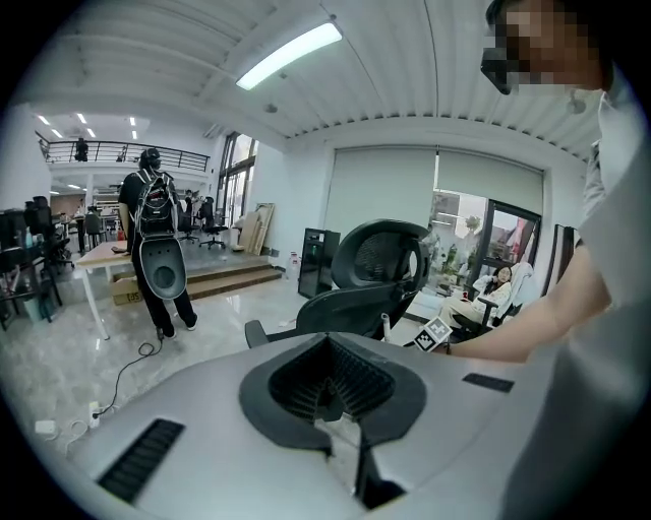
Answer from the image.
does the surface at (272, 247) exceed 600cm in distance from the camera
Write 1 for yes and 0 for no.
0
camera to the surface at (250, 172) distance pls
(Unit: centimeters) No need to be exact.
417cm
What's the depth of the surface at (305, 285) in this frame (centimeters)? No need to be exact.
236cm
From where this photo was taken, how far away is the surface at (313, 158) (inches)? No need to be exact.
103in
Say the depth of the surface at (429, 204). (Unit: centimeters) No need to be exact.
195cm
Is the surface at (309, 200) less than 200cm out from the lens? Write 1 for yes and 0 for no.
0
